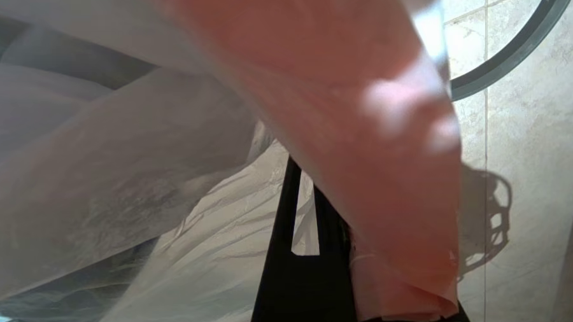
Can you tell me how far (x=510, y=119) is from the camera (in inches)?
19.83

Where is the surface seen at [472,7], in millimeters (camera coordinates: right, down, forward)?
(180, -150, 389)

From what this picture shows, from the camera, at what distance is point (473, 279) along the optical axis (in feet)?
2.448

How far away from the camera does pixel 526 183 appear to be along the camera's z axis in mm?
601

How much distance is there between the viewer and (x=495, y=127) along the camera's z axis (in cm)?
50.6

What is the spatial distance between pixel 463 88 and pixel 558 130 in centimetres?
20.1

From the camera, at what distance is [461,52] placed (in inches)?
16.50

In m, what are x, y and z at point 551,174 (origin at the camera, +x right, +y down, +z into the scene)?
(0.396, 0.020, 0.604)

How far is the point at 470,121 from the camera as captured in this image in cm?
48.9

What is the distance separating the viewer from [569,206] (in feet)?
2.222

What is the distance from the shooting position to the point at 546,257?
769 millimetres

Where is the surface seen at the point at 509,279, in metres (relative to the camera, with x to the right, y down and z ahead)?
(0.426, 0.227, 0.784)

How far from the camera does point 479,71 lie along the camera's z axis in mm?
440
